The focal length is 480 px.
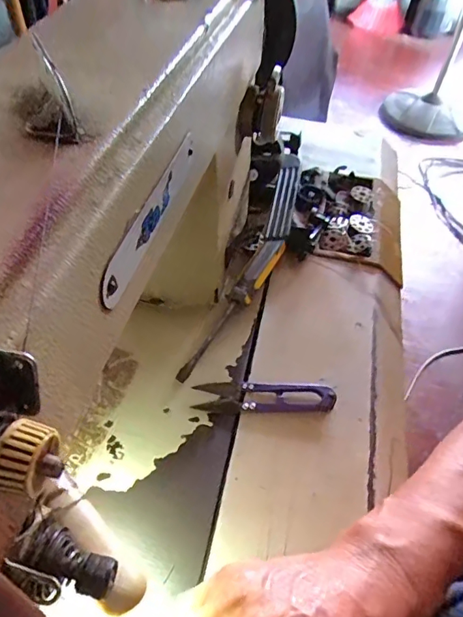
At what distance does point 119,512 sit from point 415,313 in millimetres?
1397

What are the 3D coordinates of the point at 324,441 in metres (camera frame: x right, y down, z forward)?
(0.064, 0.091, 0.329)

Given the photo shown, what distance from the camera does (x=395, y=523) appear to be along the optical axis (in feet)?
0.852

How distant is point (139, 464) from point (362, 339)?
0.201 meters

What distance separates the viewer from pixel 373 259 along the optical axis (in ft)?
1.496

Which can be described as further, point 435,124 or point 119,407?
point 435,124

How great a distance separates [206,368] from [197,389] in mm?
19

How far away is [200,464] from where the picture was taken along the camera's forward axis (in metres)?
0.316

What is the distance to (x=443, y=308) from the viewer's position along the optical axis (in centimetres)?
153.5

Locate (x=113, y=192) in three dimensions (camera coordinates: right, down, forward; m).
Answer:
(-0.040, -0.039, 0.161)

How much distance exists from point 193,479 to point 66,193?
220 mm

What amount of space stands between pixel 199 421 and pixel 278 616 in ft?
0.483

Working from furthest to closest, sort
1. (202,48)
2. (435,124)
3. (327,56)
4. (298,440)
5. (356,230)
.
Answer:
(435,124) > (327,56) > (356,230) > (298,440) > (202,48)

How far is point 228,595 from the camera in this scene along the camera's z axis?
0.221 m

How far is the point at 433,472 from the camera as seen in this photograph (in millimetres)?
291

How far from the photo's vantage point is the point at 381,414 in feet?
1.150

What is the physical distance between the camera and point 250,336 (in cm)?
39.1

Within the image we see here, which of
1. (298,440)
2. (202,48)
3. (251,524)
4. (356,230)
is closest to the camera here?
(202,48)

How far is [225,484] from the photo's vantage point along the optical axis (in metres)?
0.307

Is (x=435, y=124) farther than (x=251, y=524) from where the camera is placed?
Yes

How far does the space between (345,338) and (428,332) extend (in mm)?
1222

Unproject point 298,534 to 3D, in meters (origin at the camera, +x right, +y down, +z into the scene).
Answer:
(0.040, 0.134, 0.286)

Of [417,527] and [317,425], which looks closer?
[417,527]
